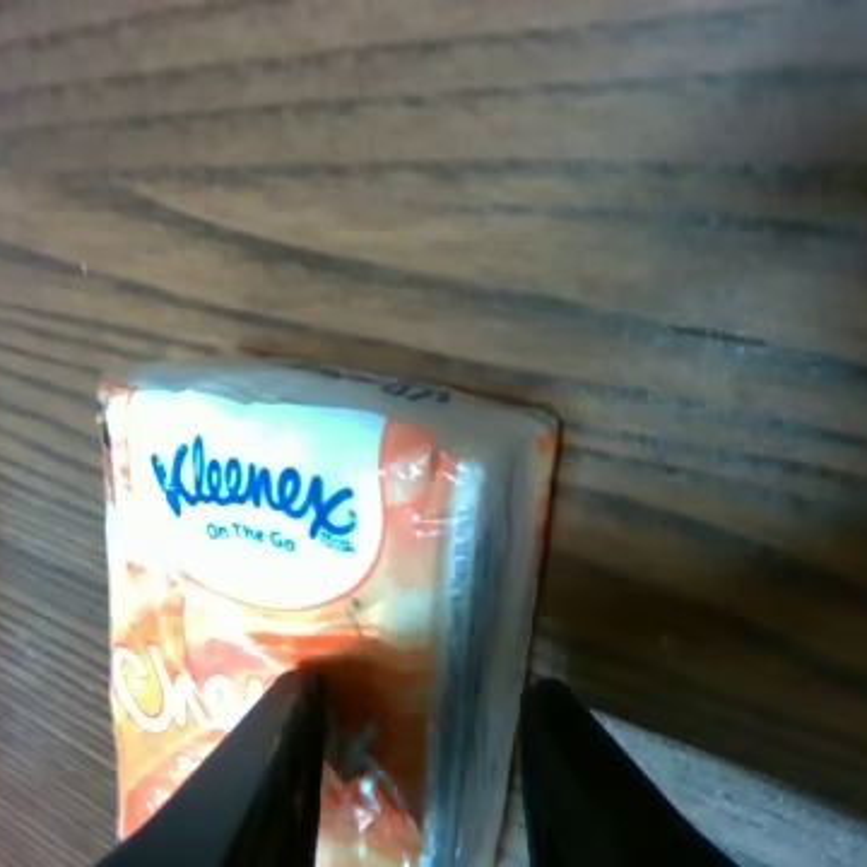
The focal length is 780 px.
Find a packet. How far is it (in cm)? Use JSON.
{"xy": [326, 494], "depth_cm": 8.9}
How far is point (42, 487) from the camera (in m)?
0.149
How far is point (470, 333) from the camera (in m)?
0.099
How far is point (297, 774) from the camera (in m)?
0.079
